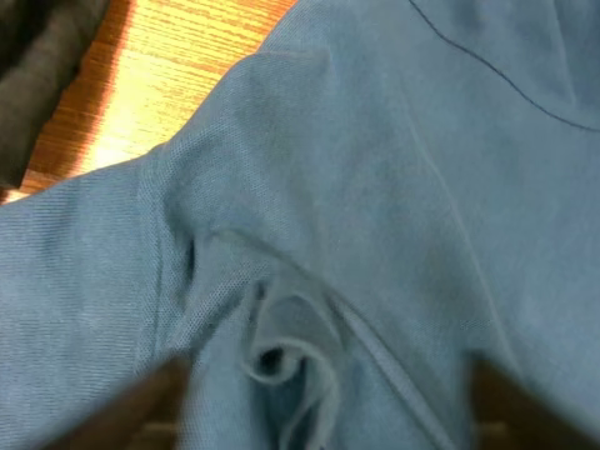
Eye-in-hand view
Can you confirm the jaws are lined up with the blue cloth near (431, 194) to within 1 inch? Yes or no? no
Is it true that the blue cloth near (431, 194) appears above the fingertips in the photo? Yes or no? yes
